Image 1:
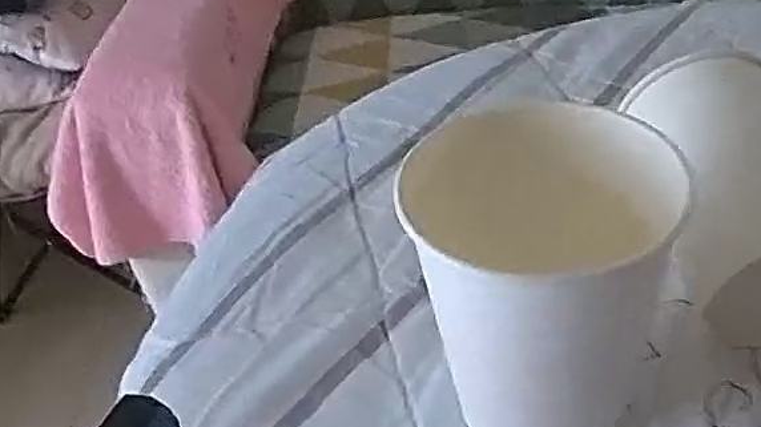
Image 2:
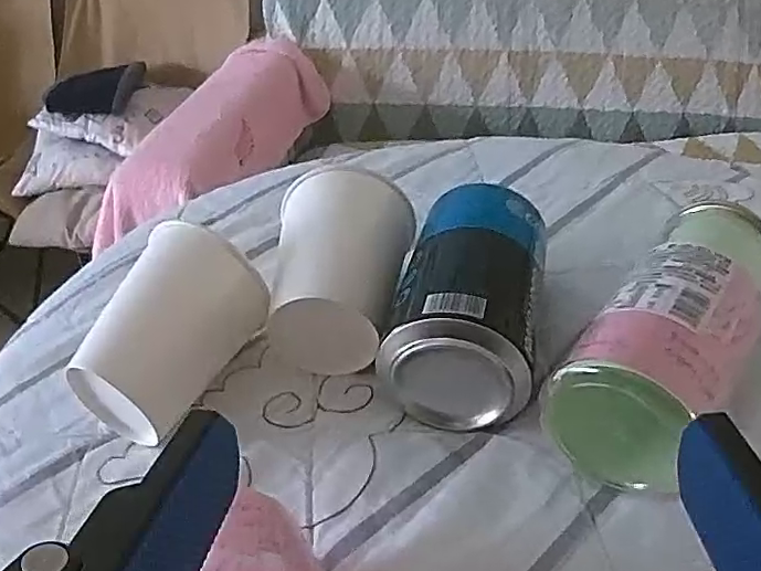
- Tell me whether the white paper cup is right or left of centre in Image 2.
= left
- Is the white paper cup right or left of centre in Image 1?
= right
